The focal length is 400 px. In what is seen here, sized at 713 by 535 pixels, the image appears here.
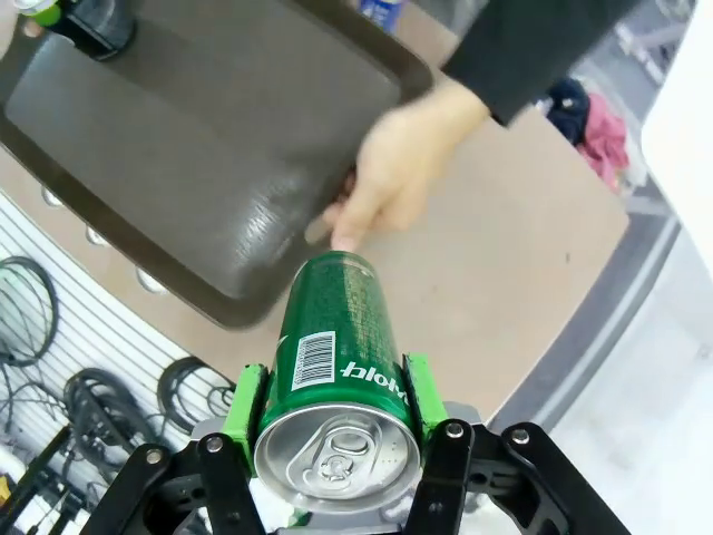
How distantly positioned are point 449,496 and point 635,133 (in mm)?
1828

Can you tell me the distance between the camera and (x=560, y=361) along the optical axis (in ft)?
5.254

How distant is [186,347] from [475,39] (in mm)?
520

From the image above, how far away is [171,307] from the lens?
1.754 feet

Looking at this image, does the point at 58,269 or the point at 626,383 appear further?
the point at 626,383

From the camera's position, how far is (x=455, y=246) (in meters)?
0.559

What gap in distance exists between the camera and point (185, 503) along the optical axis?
0.092 meters

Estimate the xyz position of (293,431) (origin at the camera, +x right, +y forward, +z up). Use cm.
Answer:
(-1.8, 11.1, -4.5)

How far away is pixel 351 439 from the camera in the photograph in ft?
0.370

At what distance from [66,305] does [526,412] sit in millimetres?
1728

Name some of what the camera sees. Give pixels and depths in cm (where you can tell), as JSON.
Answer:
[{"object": "tray", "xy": [213, 167]}, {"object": "green can", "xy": [337, 369], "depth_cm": 11.8}]

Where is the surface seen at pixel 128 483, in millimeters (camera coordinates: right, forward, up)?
(-57, 80, -51)

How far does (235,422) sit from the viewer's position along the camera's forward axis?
0.109m

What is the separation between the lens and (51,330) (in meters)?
0.644

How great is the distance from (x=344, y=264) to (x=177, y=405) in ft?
2.156

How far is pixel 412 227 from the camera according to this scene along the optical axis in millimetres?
547

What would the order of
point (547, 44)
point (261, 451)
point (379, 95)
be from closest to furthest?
1. point (261, 451)
2. point (547, 44)
3. point (379, 95)

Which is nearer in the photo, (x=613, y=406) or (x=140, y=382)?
(x=140, y=382)
